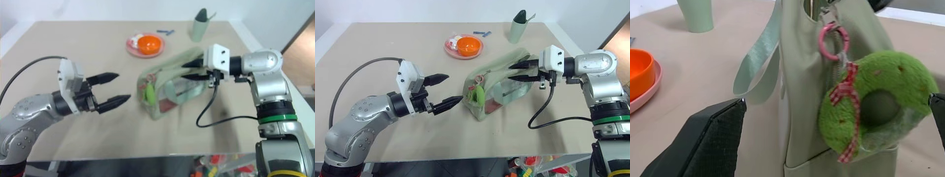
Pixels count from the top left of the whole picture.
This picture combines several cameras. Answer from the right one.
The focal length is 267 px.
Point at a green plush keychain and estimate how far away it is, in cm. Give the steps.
Position in the image: (879, 107)
Opposite edges: (826, 143), (919, 61)
Span in the image = sqrt((919 - 826)**2 + (143 - 61)**2) = 124 px
Physical span ~ 7.0 cm
Distance from the camera = focal length * physical span / span in the image = 267 * 7.0 / 124 = 15.1 cm
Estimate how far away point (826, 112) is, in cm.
15.7
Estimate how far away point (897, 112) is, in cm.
15.2
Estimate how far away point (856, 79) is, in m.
0.149
